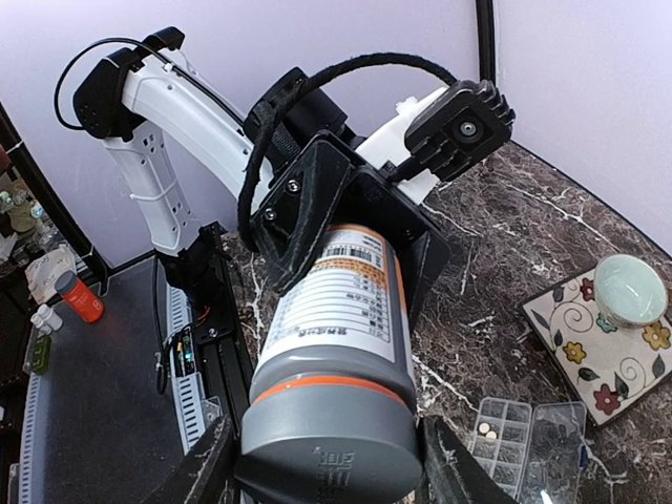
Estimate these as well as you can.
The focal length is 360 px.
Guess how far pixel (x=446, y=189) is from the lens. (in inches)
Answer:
26.9
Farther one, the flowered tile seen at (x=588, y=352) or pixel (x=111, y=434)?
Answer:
pixel (x=111, y=434)
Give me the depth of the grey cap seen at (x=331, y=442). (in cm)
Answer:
7.2
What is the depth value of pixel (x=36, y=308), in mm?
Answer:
694
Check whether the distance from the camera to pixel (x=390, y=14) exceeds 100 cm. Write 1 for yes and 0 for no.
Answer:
0
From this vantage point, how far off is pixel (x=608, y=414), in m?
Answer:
0.307
